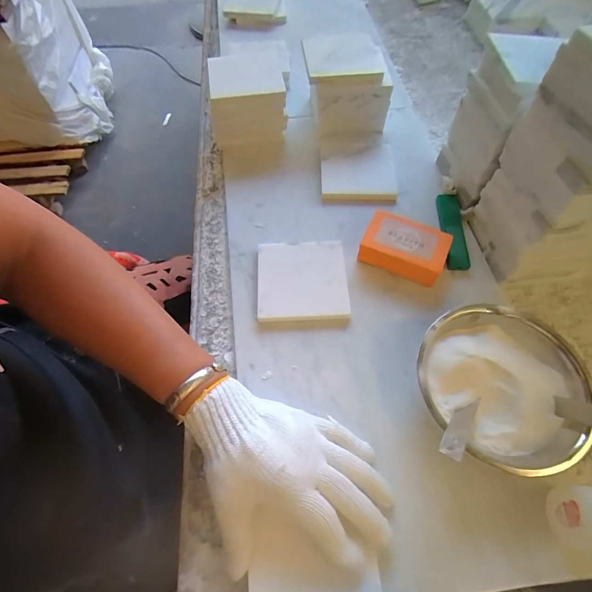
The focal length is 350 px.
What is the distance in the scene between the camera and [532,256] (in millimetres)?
364

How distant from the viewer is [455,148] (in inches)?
18.00

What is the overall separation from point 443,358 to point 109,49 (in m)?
2.241

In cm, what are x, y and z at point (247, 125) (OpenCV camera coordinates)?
(-6.8, -23.9, 50.4)

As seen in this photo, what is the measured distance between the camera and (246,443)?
10.37 inches

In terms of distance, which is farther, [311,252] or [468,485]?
[311,252]

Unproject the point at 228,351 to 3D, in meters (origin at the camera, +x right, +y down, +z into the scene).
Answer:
(-0.074, 0.060, 0.374)

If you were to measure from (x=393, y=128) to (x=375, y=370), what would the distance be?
400mm

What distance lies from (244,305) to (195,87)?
189.2 cm

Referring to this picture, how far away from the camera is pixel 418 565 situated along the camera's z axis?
10.50 inches

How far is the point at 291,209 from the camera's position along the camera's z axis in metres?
0.459

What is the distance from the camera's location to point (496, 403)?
307 millimetres

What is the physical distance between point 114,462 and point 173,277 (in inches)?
10.75

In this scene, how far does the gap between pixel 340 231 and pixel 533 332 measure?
240mm

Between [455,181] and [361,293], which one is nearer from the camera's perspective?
[361,293]

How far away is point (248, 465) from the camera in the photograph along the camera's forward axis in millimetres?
256

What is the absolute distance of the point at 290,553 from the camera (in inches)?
9.93

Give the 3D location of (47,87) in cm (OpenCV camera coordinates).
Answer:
(-100.6, -83.9, 145.7)

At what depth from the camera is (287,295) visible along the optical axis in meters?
0.395

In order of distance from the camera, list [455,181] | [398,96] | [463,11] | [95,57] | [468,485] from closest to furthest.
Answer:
[468,485], [455,181], [398,96], [463,11], [95,57]

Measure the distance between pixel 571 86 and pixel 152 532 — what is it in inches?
23.78

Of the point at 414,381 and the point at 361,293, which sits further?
the point at 361,293

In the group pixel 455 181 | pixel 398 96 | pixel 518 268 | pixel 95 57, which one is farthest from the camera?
pixel 95 57
